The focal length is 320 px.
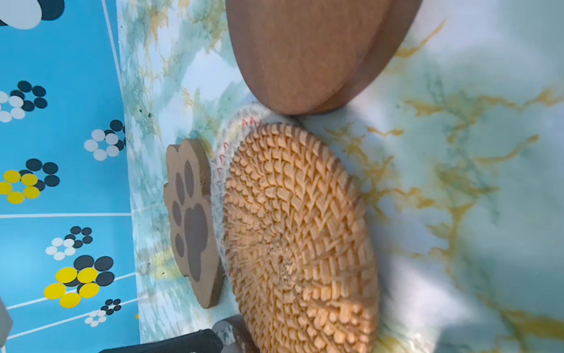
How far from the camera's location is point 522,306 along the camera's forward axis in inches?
2.65

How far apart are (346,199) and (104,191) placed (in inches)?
22.29

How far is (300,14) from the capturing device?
0.113 metres

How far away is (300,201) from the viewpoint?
11.9cm

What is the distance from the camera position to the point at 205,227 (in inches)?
8.88

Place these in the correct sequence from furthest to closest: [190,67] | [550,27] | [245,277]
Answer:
1. [190,67]
2. [245,277]
3. [550,27]

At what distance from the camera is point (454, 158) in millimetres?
80

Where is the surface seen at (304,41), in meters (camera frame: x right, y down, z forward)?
(0.009, -0.043, 0.112)

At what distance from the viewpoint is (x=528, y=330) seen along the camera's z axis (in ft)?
0.219

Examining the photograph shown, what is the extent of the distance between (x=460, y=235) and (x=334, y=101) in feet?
0.186

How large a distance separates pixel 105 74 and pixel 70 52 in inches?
1.83

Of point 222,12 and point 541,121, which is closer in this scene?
point 541,121

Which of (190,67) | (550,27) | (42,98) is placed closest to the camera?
(550,27)

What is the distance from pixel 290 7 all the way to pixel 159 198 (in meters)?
0.286

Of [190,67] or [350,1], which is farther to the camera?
[190,67]

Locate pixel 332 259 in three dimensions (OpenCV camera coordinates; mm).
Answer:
(18, 27, 105)

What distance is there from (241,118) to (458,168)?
12.1 cm

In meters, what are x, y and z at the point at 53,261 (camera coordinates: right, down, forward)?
(-0.365, 0.132, 0.559)

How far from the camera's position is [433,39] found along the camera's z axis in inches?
3.28

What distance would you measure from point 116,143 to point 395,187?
55.6 cm

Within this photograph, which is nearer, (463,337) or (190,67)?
(463,337)

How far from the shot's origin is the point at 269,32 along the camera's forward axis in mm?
130

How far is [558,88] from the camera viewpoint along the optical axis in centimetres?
6.0
